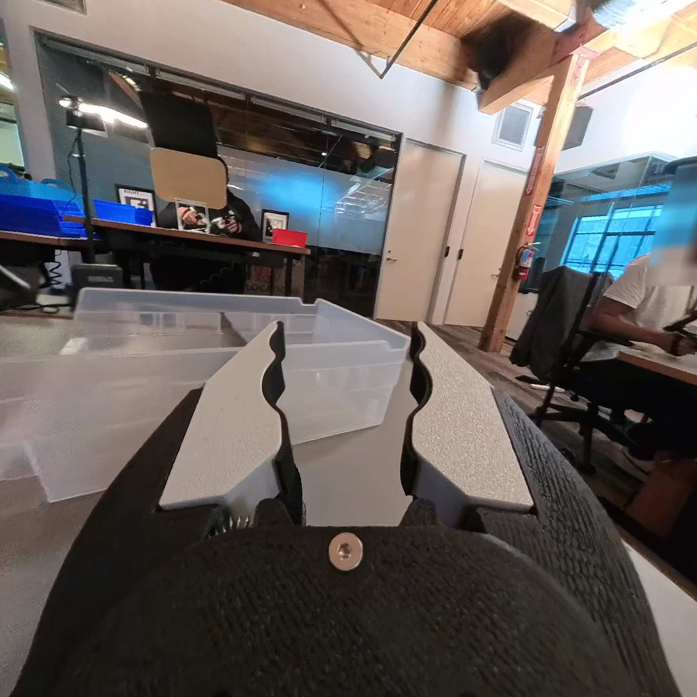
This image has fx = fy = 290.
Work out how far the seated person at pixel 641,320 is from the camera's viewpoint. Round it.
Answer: 135 cm
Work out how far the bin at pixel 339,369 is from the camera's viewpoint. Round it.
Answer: 26 cm
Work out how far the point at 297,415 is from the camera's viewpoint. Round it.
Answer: 25 cm
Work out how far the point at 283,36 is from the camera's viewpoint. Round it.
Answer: 308 cm
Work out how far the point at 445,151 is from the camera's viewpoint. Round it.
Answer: 393 cm
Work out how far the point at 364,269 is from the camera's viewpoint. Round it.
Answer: 422 cm
